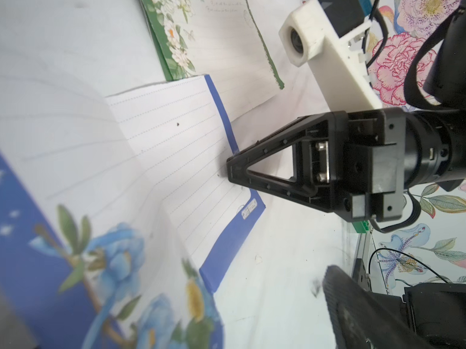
Before approaching the paper seen at (x=208, y=36), how far must I move horizontally and vertically to be lined up?
Answer:
Left 23mm and up 101mm.
Along the tool's pointing axis, how far past the tip is the paper seen at (x=208, y=36)?
Answer:
Approximately 145mm.
